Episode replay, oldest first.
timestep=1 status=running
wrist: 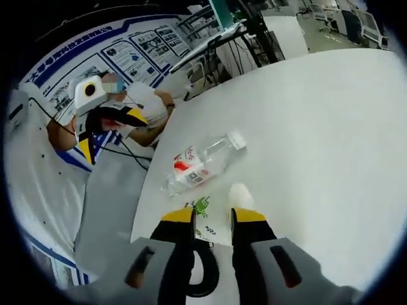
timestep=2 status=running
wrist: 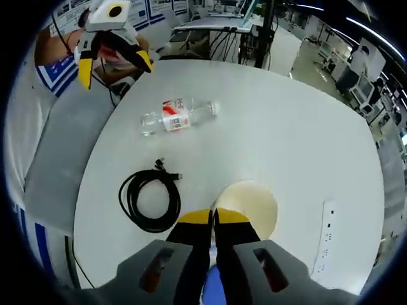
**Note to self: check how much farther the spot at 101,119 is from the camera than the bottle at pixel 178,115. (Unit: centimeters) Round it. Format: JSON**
{"value_cm": 5}

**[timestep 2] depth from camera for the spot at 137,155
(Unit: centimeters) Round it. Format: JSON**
{"value_cm": 25}

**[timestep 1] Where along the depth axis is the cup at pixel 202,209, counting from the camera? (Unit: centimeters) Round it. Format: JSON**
{"value_cm": 13}

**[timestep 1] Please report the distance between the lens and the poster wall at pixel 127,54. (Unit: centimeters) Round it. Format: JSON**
{"value_cm": 154}

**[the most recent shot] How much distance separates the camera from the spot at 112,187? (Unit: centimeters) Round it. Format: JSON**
{"value_cm": 21}

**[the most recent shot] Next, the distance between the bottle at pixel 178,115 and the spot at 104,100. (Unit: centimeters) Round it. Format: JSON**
{"value_cm": 27}

